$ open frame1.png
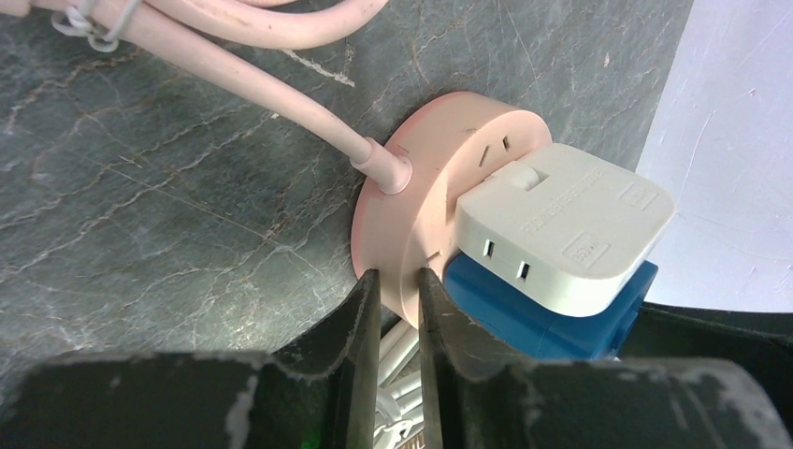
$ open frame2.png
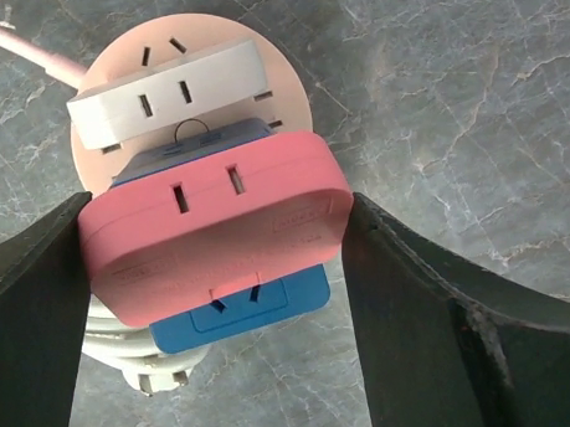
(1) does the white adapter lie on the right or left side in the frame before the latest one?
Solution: right
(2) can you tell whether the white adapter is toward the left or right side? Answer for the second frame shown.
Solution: left
